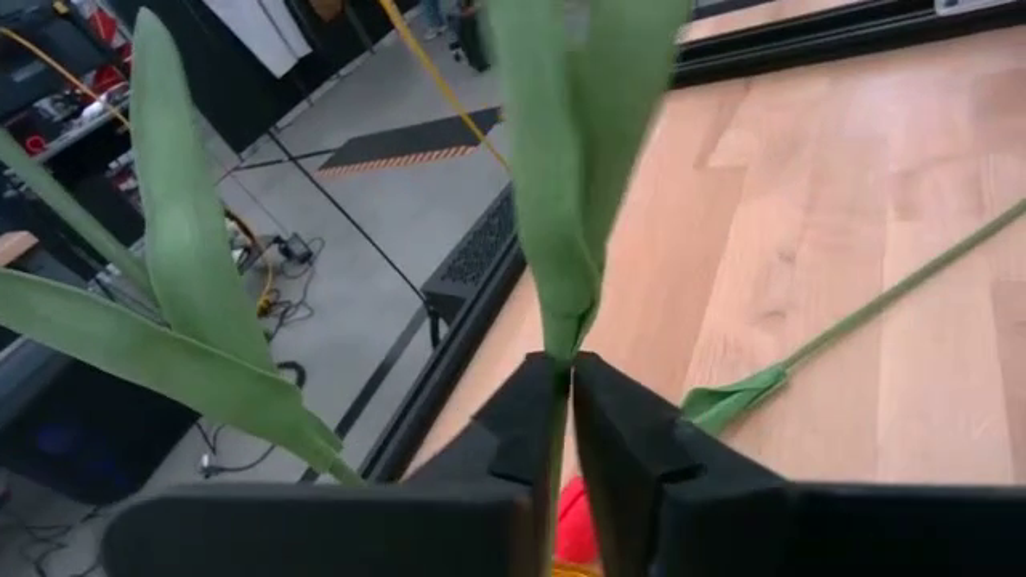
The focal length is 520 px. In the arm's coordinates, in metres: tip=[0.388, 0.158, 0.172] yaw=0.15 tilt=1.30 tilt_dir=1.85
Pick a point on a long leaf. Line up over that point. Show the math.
Long leaf: at (87, 327)
Where the gripper would land: (565, 384)
Offset right in the image ≈ -0.091 m
Offset up in the image ≈ 0.008 m
Image right, in the arm's axes = (cos(yaw), sin(yaw)) = (cos(0.15), sin(0.15)) = (0.989, 0.149)
Image up, in the arm's axes = (-sin(yaw), cos(yaw)) = (-0.149, 0.989)
Move = offset right × image right + offset up × image up = -0.091 × (0.989, 0.149) + 0.008 × (-0.149, 0.989) = (-0.091, -0.006) m
Target = tip + move = (0.388, 0.158) + (-0.091, -0.006) = (0.297, 0.152) m
Length of the move = √((-0.091)² + (-0.006)²) = 0.091 m
Lined up already (within 0.02 m)? 0.091 ≥ 0.02, so no
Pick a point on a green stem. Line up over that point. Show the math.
Green stem: at (860, 318)
Where the gripper would land: (565, 384)
Offset right in the image ≈ 0.123 m
Offset up in the image ≈ 0.145 m
Image right, in the arm's axes = (cos(yaw), sin(yaw)) = (cos(0.15), sin(0.15)) = (0.989, 0.149)
Image up, in the arm's axes = (-sin(yaw), cos(yaw)) = (-0.149, 0.989)
Move = offset right × image right + offset up × image up = 0.123 × (0.989, 0.149) + 0.145 × (-0.149, 0.989) = (0.100, 0.162) m
Target = tip + move = (0.388, 0.158) + (0.100, 0.162) = (0.488, 0.320) m
Length of the move = √(0.100² + 0.162²) = 0.190 m
Lined up already (within 0.02 m)? 0.190 ≥ 0.02, so no
